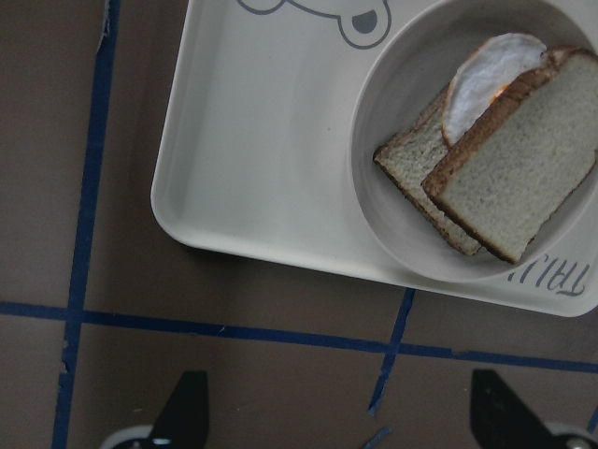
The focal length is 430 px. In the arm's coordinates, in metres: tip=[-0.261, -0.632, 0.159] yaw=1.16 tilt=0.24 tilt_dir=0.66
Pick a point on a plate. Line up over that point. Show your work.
Plate: at (418, 63)
Where the gripper would land: (275, 263)
Error right in the picture ≈ 0.103 m
Error up in the picture ≈ 0.131 m
Picture right, in the arm's axes = (cos(yaw), sin(yaw)) = (cos(1.16), sin(1.16)) = (0.399, 0.917)
Picture up, in the arm's axes = (-sin(yaw), cos(yaw)) = (-0.917, 0.399)
Move = error right × picture right + error up × picture up = 0.103 × (0.399, 0.917) + 0.131 × (-0.917, 0.399) = (-0.079, 0.147) m
New position = tip + move = (-0.261, -0.632) + (-0.079, 0.147) = (-0.340, -0.485) m
Distance to move = √((-0.079)² + 0.147²) = 0.167 m
Lined up before moving (within 0.02 m)? 0.167 ≥ 0.02, so no
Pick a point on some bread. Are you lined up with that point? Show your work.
Bread: at (528, 152)
Where the gripper would land: (275, 263)
Error right in the picture ≈ 0.161 m
Error up in the picture ≈ 0.072 m
Picture right, in the arm's axes = (cos(yaw), sin(yaw)) = (cos(1.16), sin(1.16)) = (0.399, 0.917)
Picture up, in the arm's axes = (-sin(yaw), cos(yaw)) = (-0.917, 0.399)
Move = error right × picture right + error up × picture up = 0.161 × (0.399, 0.917) + 0.072 × (-0.917, 0.399) = (-0.002, 0.176) m
New position = tip + move = (-0.261, -0.632) + (-0.002, 0.176) = (-0.263, -0.456) m
Distance to move = √((-0.002)² + 0.176²) = 0.176 m
Lined up (within 0.02 m)? 0.176 ≥ 0.02, so no
